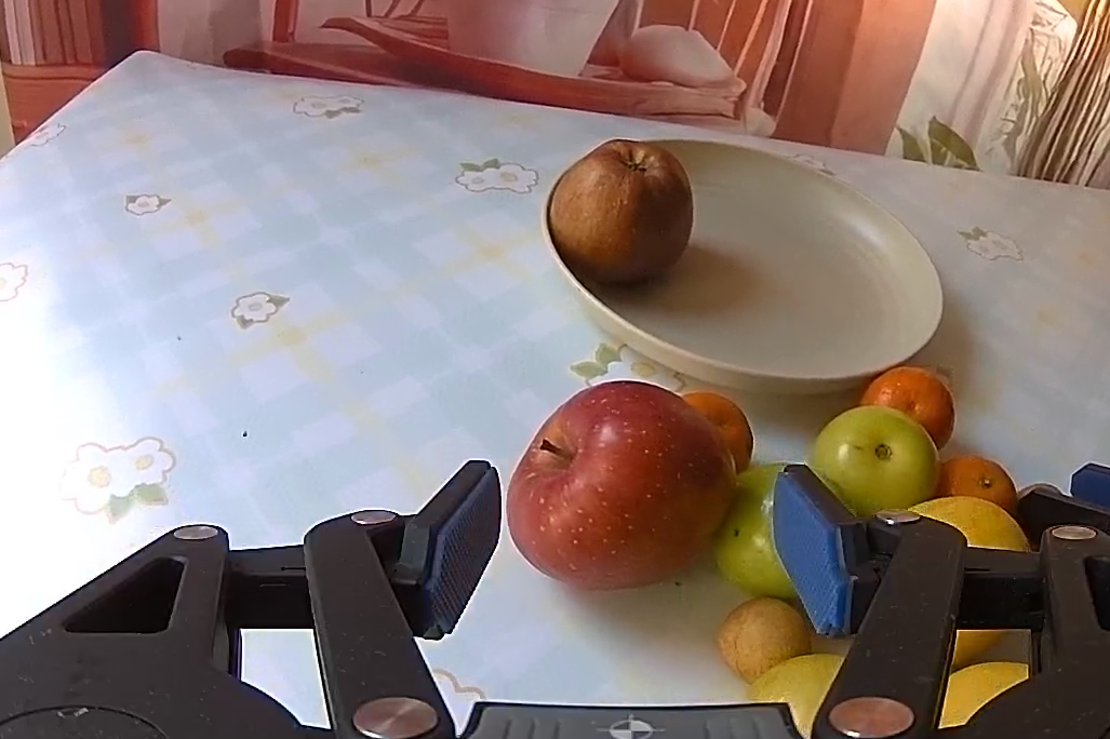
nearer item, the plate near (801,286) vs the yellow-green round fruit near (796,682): the yellow-green round fruit
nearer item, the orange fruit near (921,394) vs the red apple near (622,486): the red apple
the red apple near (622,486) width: 0.06 m
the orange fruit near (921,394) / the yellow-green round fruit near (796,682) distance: 0.14 m
